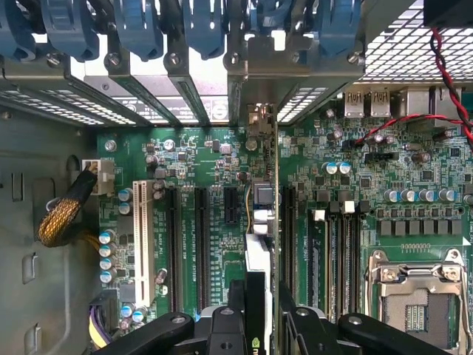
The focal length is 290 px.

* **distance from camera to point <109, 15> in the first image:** 9.4 centimeters
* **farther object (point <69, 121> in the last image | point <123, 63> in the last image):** point <69, 121> in the last image
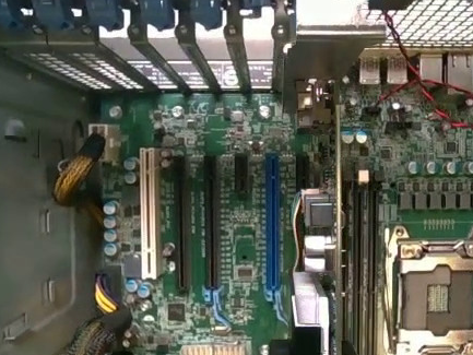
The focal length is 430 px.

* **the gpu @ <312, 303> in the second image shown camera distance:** 13.2 centimeters
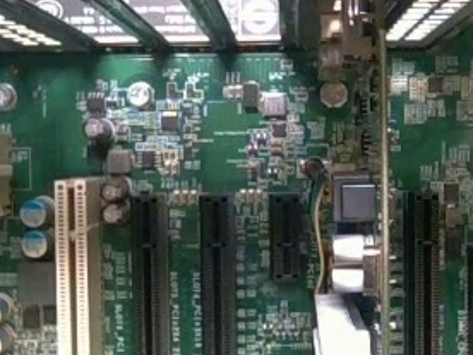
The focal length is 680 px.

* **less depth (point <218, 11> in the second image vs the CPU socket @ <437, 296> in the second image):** point <218, 11> in the second image
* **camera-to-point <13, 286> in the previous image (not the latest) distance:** 21.3 centimeters
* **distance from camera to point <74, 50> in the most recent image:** 20.8 centimeters
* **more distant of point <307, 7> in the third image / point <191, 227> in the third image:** point <191, 227> in the third image
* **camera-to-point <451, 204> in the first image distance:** 21.2 centimeters
